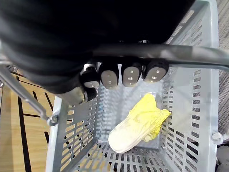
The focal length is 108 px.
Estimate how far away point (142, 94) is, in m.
0.354
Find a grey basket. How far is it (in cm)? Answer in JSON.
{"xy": [205, 93], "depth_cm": 16.5}
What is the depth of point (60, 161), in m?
0.187
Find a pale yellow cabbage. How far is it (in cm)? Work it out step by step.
Location: (138, 125)
Edge pixels: (116, 152), (157, 108)
Apparent size = sqrt((157 - 116)^2 + (152 - 108)^2) = 60 px
True size ≈ 16.6 cm
Depth = focal length * true size / apparent size = 108 * 16.6 / 60 = 29.9 cm
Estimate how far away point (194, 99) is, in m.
0.195
